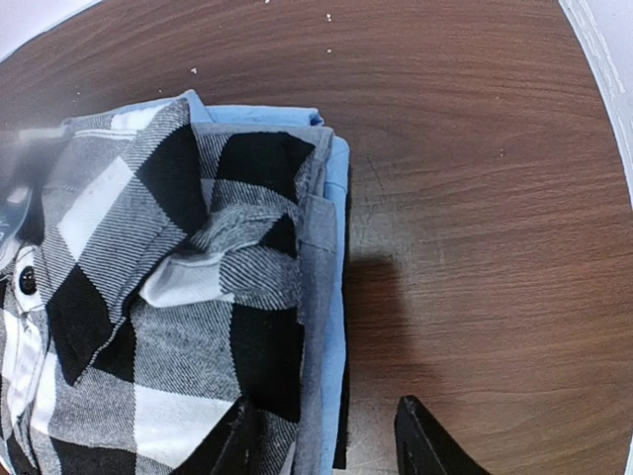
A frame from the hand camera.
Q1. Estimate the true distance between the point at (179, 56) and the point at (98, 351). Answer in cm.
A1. 23.8 centimetres

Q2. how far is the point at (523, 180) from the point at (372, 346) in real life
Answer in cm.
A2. 14.3 centimetres

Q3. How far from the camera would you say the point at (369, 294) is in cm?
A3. 19.2 centimetres

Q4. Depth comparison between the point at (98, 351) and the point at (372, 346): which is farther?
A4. the point at (372, 346)

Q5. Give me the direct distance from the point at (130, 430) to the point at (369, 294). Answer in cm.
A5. 14.3 centimetres

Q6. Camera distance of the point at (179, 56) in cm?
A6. 23.3 centimetres

